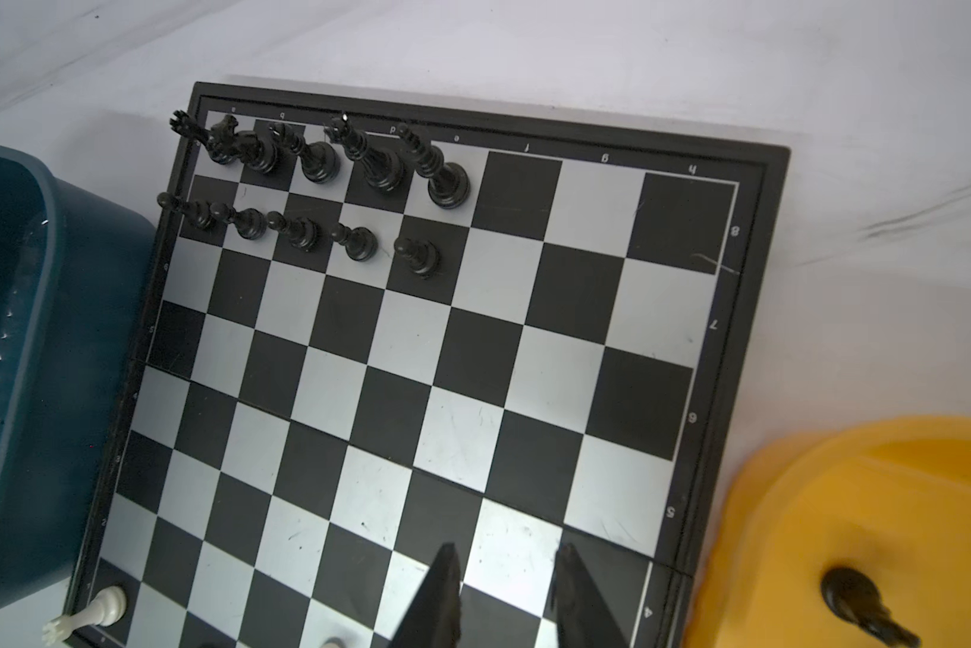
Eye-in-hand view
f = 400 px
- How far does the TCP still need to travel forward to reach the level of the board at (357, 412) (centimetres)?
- 9.8 cm
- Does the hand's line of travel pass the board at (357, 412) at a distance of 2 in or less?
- no
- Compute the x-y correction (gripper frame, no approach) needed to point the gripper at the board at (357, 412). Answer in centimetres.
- left 6.9 cm, down 3.0 cm
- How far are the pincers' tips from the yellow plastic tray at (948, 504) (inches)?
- 6.9 in
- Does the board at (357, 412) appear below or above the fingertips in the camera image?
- above
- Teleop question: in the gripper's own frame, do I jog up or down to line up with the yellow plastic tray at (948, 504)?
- down
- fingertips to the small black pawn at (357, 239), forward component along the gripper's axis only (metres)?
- 0.128 m
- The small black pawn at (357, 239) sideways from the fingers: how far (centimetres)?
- left 6.6 cm
